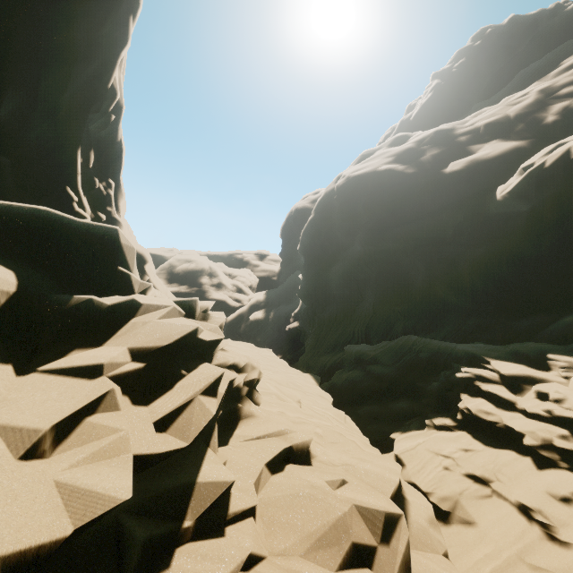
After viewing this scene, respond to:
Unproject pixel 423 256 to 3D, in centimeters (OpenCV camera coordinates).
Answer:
(1259, -277, 2642)

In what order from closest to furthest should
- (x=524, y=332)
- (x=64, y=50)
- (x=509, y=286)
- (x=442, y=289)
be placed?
(x=64, y=50) < (x=524, y=332) < (x=509, y=286) < (x=442, y=289)

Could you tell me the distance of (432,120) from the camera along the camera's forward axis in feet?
172

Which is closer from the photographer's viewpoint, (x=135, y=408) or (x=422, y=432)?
(x=135, y=408)

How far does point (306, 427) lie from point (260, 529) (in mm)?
3120

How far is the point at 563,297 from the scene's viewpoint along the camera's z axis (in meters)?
17.6

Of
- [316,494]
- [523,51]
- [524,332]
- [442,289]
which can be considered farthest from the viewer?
[523,51]

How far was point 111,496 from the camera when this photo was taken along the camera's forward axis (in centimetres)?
202

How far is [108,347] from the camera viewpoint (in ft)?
11.3

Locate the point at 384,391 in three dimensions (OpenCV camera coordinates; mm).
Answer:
(6710, 7200, 19609)

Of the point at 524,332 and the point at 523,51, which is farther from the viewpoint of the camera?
the point at 523,51

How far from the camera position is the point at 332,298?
4356 centimetres

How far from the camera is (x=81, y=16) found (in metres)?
10.7

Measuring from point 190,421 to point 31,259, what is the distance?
111 inches

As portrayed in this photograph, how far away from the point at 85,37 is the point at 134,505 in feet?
53.2

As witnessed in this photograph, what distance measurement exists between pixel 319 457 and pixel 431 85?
69951mm

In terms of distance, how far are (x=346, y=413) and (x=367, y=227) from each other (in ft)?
71.4

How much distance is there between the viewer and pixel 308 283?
48.9 meters

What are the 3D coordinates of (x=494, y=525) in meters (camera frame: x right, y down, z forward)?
(6.35, 7.31, 8.74)

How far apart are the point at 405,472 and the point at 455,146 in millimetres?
33405

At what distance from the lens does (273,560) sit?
332cm

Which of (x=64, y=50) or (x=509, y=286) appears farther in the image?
(x=509, y=286)

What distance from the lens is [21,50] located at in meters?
9.81
